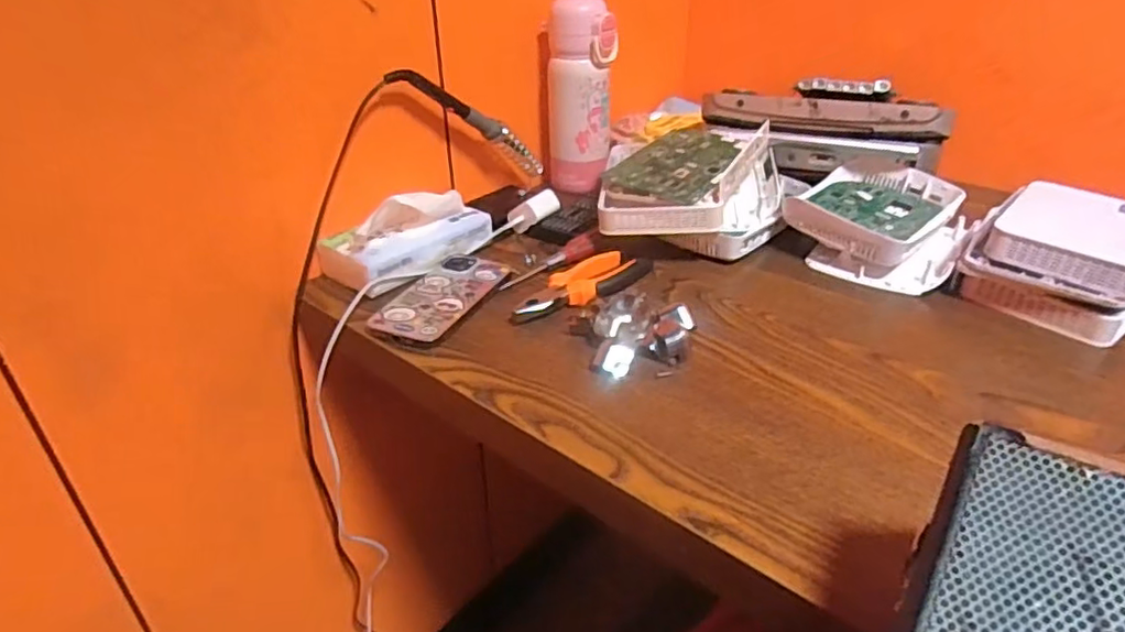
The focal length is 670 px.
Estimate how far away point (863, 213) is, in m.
0.685
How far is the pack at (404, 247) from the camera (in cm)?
66.8
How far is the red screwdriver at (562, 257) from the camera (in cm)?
66.9
